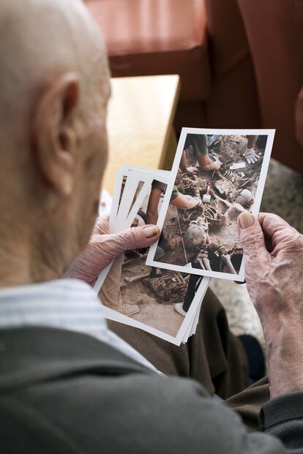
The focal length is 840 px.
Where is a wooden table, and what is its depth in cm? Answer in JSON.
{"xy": [140, 123], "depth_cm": 141.0}
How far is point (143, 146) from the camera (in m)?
1.37
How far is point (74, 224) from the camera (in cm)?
87.4
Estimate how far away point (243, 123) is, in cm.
187.2
